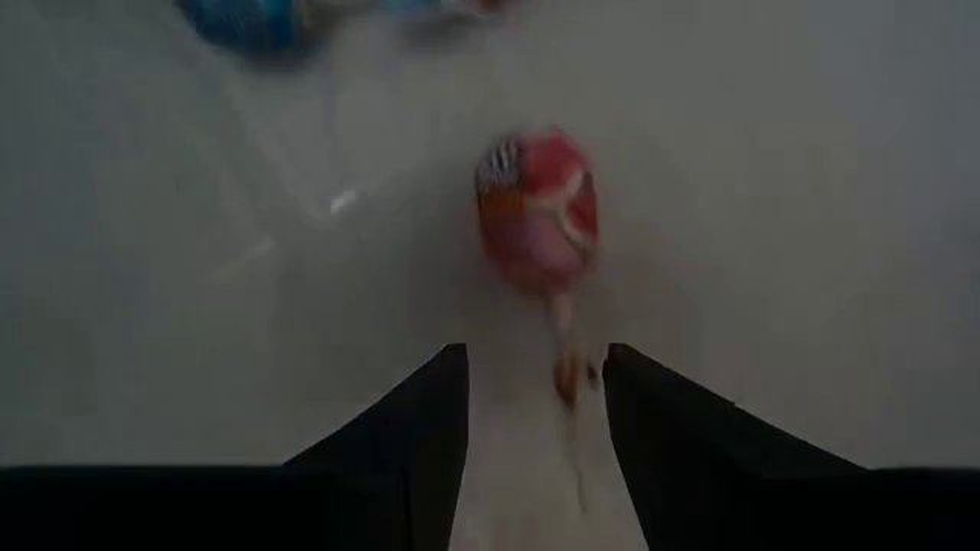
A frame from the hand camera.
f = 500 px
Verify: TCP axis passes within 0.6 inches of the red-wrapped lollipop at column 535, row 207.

No.

